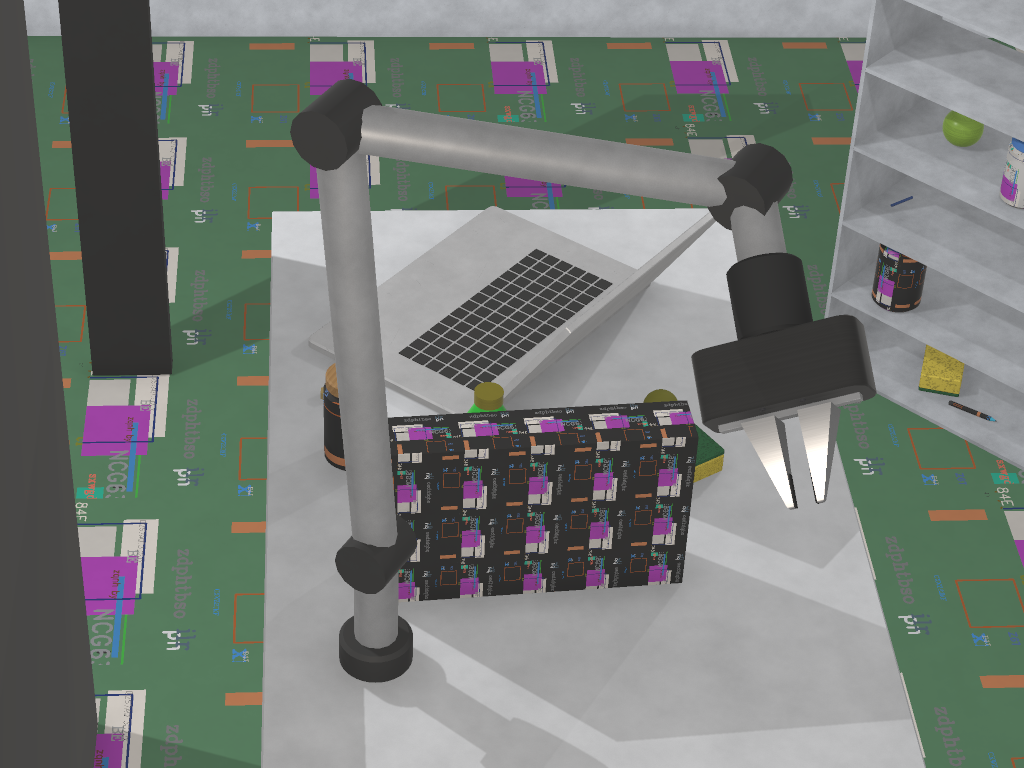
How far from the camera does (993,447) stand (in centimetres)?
397.8

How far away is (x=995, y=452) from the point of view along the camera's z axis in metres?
3.969

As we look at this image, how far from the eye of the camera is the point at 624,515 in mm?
2304

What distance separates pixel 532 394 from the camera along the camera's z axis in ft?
8.544

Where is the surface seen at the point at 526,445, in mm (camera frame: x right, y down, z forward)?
(14, 58, 2233)

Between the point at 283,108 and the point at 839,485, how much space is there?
2.483 m

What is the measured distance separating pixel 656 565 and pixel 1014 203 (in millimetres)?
1600

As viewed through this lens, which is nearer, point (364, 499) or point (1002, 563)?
point (364, 499)

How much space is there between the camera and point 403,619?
227.0 cm

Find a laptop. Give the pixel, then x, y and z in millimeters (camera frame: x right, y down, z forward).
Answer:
(498, 307), at (-16, -88, 2709)

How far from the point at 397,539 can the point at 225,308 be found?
2102mm

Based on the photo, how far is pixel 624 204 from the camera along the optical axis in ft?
14.851

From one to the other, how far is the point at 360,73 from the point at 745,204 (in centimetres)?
300.4

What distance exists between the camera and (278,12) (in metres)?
4.940

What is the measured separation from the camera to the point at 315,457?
2.505 m

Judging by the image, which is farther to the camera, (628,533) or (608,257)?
(608,257)

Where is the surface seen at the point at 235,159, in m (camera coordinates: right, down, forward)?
(-0.542, -0.440, 4.598)

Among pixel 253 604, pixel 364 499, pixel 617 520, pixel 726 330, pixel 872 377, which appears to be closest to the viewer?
pixel 872 377
